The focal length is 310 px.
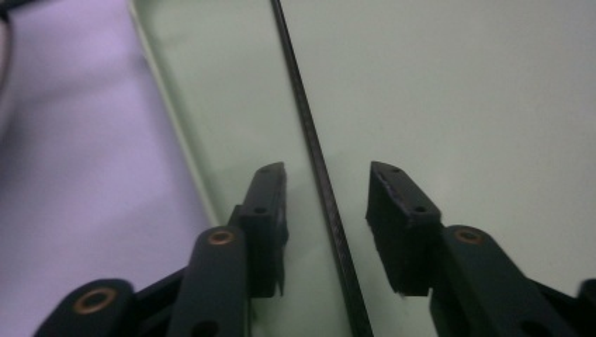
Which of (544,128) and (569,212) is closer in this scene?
(569,212)

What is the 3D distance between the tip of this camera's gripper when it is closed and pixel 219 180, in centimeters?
3.9

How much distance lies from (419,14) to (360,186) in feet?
0.42

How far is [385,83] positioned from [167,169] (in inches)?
4.39

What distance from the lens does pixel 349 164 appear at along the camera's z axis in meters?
0.13

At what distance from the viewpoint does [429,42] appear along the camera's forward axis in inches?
6.99

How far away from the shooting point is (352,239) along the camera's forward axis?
117 millimetres

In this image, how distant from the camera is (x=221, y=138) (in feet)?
0.41

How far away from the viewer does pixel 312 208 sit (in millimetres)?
119

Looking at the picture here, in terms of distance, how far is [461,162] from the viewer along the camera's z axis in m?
0.14

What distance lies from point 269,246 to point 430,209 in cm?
3.7

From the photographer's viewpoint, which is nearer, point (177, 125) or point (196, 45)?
point (177, 125)

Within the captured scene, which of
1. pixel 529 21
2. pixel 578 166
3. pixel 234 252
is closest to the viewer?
pixel 234 252

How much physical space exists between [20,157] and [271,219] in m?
0.10

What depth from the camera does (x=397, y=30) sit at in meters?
0.18

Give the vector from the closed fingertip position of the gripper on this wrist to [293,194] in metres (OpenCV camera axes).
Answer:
(-0.012, 0.003, 0.006)

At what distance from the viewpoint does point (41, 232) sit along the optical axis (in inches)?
3.88

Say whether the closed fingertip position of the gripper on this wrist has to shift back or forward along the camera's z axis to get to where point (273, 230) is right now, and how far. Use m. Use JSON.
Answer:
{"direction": "back", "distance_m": 0.043}

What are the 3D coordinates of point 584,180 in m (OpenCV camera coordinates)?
(0.150, 0.006, 0.159)

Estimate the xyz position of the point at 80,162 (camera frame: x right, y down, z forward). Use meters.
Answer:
(-0.079, -0.002, 0.111)

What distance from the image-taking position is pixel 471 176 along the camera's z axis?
143 mm

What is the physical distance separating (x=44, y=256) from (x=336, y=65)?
14.1 cm

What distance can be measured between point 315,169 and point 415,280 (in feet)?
0.22

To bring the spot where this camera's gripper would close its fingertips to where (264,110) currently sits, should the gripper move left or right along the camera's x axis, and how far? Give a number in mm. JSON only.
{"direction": "left", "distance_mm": 24}

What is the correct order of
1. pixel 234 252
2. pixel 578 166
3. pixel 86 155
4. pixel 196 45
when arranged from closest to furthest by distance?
pixel 234 252, pixel 86 155, pixel 196 45, pixel 578 166

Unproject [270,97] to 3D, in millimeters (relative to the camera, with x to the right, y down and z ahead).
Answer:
(-12, -32, 137)
